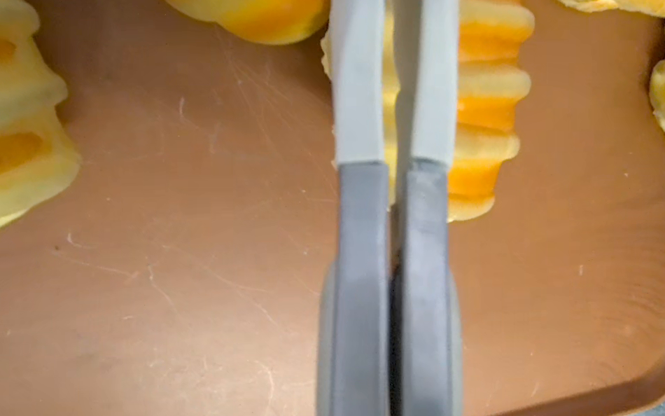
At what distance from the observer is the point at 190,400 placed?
178mm

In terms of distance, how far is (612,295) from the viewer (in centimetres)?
22.8

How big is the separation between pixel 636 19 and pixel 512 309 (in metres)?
0.128

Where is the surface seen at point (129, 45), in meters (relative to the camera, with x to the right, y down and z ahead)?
(-0.058, -0.043, 0.149)

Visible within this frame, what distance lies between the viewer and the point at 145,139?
0.508 ft

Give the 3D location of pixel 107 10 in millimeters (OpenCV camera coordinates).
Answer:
(-63, -51, 146)

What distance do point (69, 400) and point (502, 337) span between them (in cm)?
17.7

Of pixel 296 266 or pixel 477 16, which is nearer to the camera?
pixel 477 16

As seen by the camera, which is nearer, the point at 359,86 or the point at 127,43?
the point at 359,86

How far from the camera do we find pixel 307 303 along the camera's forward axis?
0.598 feet

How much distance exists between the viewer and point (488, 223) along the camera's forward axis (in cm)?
19.7

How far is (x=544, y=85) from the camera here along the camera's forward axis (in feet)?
0.623

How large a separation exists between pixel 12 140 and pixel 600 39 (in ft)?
0.676

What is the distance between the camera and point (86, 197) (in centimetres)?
15.4

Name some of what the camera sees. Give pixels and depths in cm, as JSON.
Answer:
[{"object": "flat brown plastic tray", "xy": [131, 349], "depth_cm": 16.8}]

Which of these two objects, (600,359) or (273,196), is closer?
(273,196)

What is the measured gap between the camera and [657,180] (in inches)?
8.60

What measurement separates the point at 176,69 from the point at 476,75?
0.090 metres
